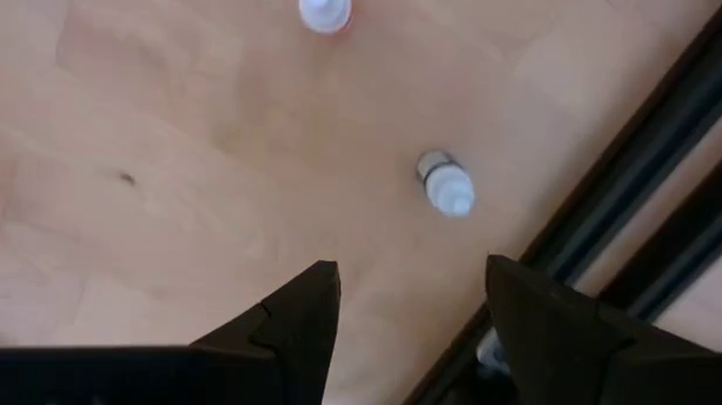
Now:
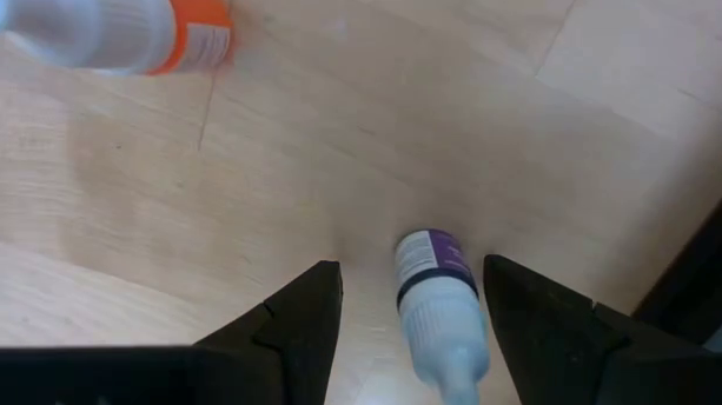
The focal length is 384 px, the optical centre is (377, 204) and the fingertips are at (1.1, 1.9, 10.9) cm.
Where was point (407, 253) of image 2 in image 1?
[431, 156]
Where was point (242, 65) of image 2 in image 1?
[353, 37]
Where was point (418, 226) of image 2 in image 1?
[435, 146]
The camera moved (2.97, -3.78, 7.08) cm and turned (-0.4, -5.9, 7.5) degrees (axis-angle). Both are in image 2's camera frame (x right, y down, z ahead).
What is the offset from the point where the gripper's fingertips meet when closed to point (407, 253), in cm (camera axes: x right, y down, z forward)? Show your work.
In image 1: (431, 156)
Lens distortion: small
Without the rotation = (431, 156) rotated by (0.4, 5.9, -7.5) degrees = (465, 143)
Parallax in y = 143 - 253 = -110 px
Pixels from centre = 143 - 204 = -61 px
Depth = (focal length * move down - pixels from centre * move ahead) / parallax = (384 * (-3.78) - (-61) * 7.08) / (-110) = (-1451.52 - (-431.88)) / (-110) = -1019.64 / (-110) = 9.3 cm
Right of the camera = (x - centre x) * depth / focal length = (407 - 377) * 9.3 / 384 = 0.7 cm
Down from the camera = (y - centre y) * depth / focal length = (253 - 204) * 9.3 / 384 = 1.2 cm
From the fingertips = (right, down, depth) - fingertips = (0.7, 1.2, 9.3) - (1.1, 1.9, 10.9) = (-0.4, -0.7, -1.6) cm
Between the fingers? maybe
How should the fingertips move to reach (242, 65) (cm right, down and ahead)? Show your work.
In image 1: (353, 37)
Lens distortion: small
Without the rotation = (353, 37) rotated by (0.4, 5.9, -7.5) degrees = (371, 36)
Parallax in x = 371 - 242 = 129 px
Pixels from centre = 371 - 377 = -6 px
Depth = (focal length * move right - pixels from centre * move ahead) / parallax = (384 * 2.97 - (-6) * 7.08) / 129 = (1140.48 - (-42.48)) / 129 = 1182.96 / 129 = 9.2 cm
Right of the camera = (x - centre x) * depth / focal length = (242 - 377) * 9.2 / 384 = -3.2 cm
Down from the camera = (y - centre y) * depth / focal length = (65 - 204) * 9.2 / 384 = -3.3 cm
From the fingertips = (right, down, depth) - fingertips = (-3.2, -3.3, 9.2) - (1.1, 1.9, 10.9) = (-4.3, -5.2, -1.7) cm
Between the fingers? no
